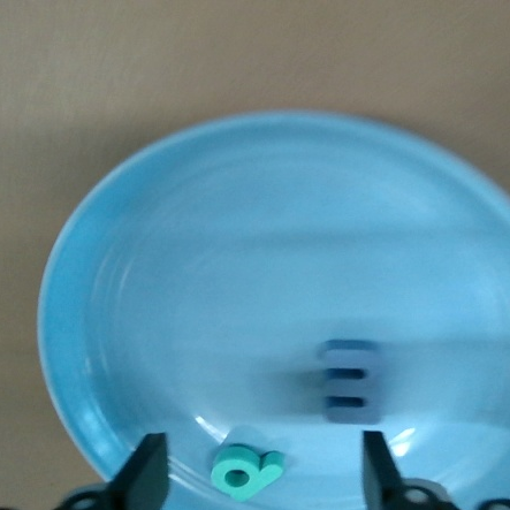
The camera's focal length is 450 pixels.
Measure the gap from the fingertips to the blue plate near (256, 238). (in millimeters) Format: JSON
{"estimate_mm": 78}
